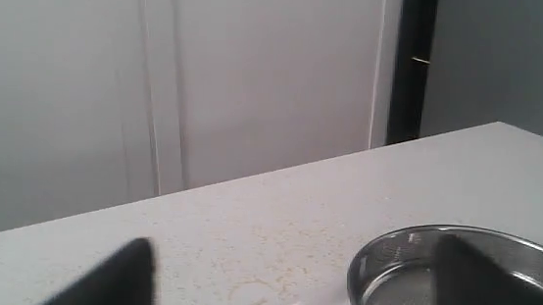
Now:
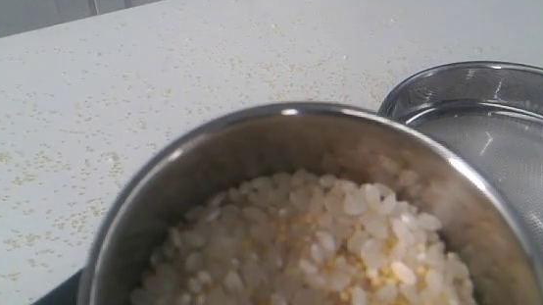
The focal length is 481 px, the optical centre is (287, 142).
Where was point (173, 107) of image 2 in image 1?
[204, 261]
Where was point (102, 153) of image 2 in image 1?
hidden
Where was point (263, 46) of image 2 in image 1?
[278, 217]
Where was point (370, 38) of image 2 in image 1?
[365, 211]
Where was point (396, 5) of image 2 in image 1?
[390, 186]
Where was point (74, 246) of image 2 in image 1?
out of view
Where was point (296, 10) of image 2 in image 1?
[309, 191]
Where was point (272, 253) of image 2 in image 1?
moved
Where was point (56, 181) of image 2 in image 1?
out of view
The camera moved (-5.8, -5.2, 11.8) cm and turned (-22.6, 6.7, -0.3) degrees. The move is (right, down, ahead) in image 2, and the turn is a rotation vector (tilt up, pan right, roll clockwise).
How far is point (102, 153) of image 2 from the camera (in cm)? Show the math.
Same point in image 1: hidden, so can't triangulate
Depth by eye ≈ 35.8 cm
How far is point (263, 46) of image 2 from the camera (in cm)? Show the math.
Same point in image 1: (278, 217)
Lens distortion: small
Corrected for the turn = (278, 217) rotated by (22.6, -6.7, 0.3) degrees = (220, 24)
Parallax in x = 220 − 263 = -43 px
Pixels from centre = 220 − 287 = -67 px
Depth = (focal length × move right − pixels from centre × move ahead) / parallax = (481 × (-5.8) − (-67) × 11.8) / (-43) = (-2789.8 − (-790.6)) / (-43) = -1999.2 / (-43) = 46.5 cm
